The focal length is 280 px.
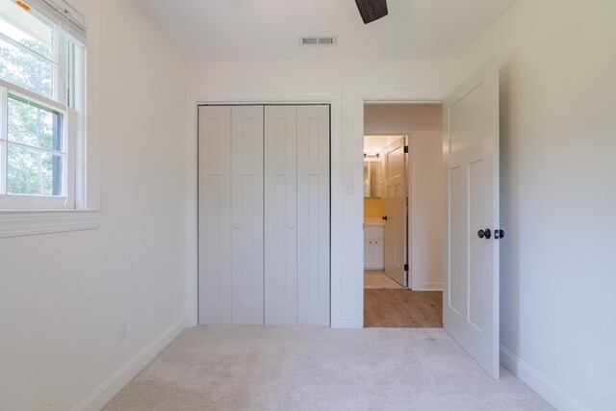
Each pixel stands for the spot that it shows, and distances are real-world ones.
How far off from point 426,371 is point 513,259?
92cm

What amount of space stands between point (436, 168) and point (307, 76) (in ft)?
7.13

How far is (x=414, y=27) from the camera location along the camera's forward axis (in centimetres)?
203

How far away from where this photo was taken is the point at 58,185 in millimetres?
1361

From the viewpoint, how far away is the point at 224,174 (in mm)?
2529

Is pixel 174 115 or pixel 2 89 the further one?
pixel 174 115

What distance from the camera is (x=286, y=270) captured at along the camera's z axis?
2.53 meters

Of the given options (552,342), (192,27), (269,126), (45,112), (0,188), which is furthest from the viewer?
(269,126)

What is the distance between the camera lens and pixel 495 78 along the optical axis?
5.71 ft

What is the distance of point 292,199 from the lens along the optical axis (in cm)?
253

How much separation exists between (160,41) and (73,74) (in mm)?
871

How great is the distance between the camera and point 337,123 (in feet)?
8.14

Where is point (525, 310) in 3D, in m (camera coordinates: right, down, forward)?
(1.33, 0.64, 1.73)

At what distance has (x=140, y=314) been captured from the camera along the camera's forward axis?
1.84 metres

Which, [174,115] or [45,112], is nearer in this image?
[45,112]

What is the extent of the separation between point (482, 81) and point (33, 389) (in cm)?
285

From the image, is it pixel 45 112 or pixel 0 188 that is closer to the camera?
pixel 0 188

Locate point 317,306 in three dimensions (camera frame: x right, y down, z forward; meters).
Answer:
(0.08, 0.91, 2.52)

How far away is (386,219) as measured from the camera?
4441mm

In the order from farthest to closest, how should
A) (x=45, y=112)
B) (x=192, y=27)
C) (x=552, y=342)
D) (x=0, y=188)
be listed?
(x=192, y=27), (x=552, y=342), (x=45, y=112), (x=0, y=188)

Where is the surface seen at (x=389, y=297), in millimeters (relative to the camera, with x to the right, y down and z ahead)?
(963, 1094, 3326)

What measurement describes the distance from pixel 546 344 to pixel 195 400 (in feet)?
6.49

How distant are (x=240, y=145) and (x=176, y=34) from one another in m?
0.94
